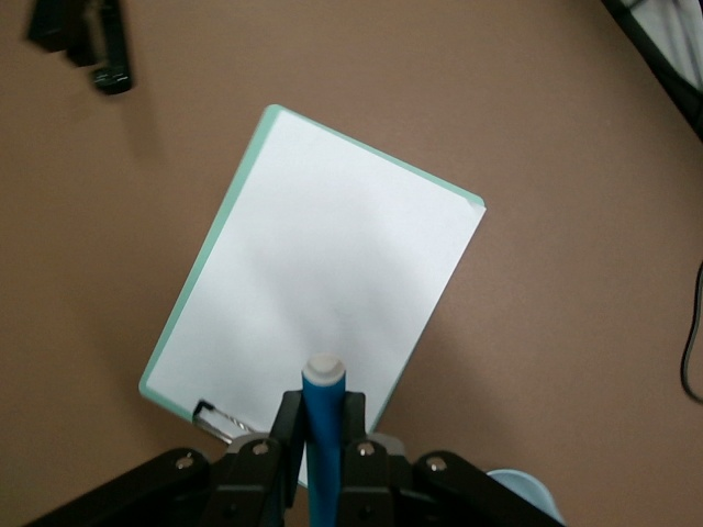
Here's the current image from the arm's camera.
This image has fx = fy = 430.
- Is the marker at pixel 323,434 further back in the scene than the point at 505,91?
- nope
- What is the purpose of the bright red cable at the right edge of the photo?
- The cable at the right edge is dark rather than bright red, and its purpose cannot be determined from the photo.
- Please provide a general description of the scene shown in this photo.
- A clipboard with a pale green edge holds blank white paper and rests at an angle on a brown surface. In the foreground, a black gripper holds a blue cylindrical object with a white end, which resembles a marker. Dark objects are partly visible in the upper corners, a dark cable lies at the right edge, and part of a light blue object appears near the bottom.
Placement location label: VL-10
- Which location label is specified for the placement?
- VL-10
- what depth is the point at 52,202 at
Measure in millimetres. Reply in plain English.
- Depth: 428 mm.
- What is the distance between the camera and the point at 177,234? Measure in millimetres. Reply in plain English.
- The point at 177,234 sits about 411 mm away.
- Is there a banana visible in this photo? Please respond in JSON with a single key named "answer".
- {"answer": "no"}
